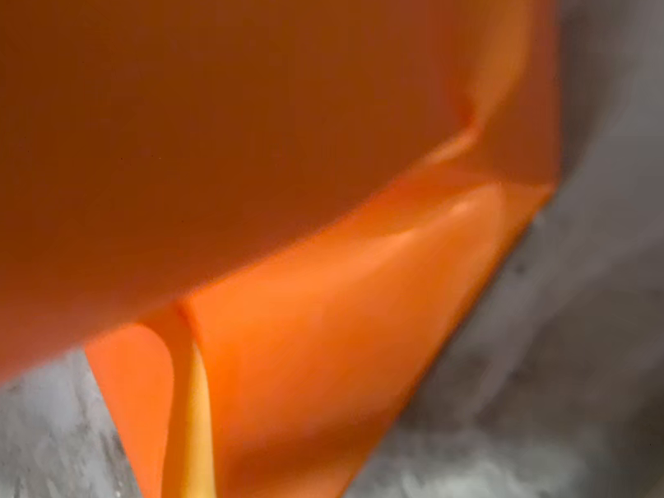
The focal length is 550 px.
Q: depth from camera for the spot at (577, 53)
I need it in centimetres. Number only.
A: 6.1
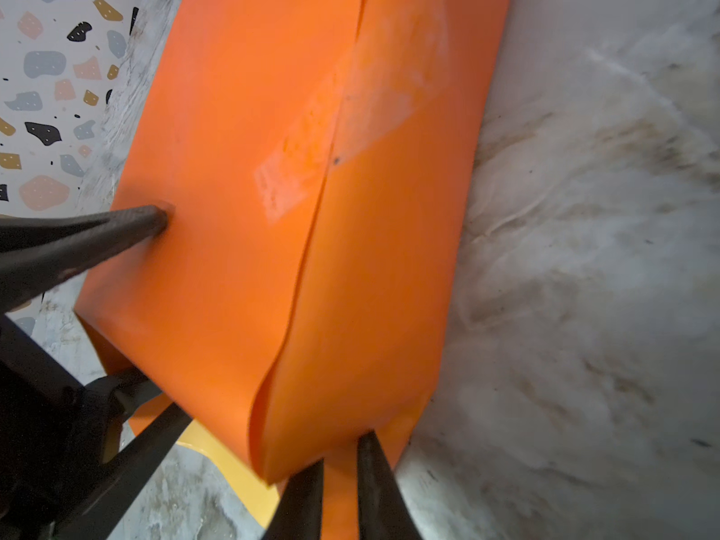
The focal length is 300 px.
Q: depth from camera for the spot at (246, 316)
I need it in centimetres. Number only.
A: 7.0
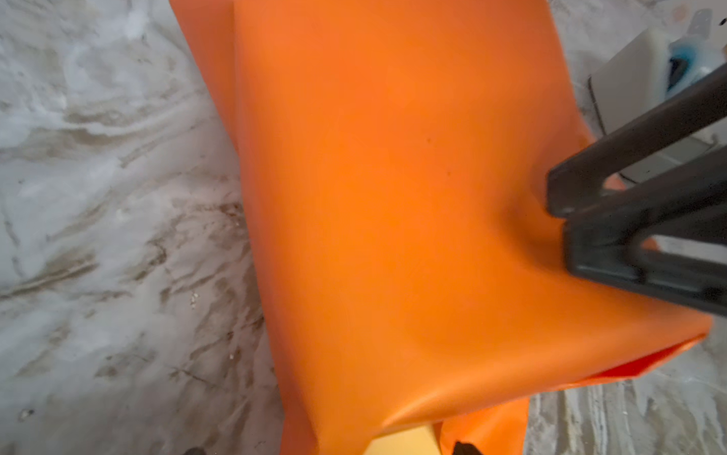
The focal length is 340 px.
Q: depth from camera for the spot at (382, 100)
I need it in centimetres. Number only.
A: 10.9
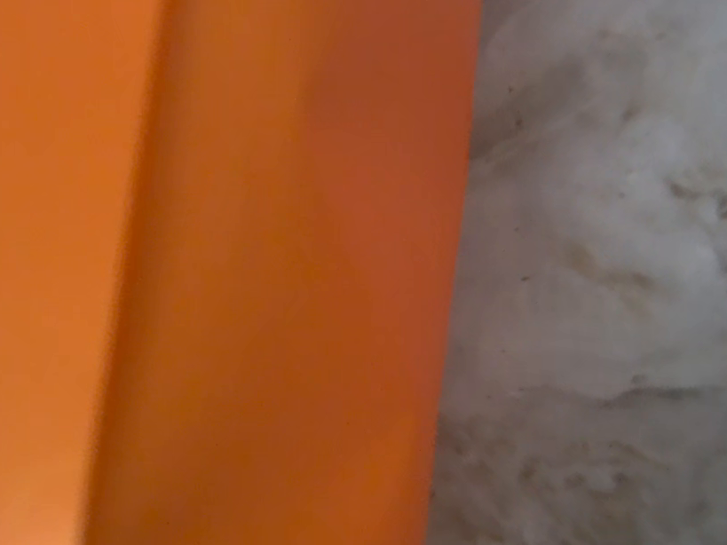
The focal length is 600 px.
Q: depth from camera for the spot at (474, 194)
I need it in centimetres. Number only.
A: 10.6
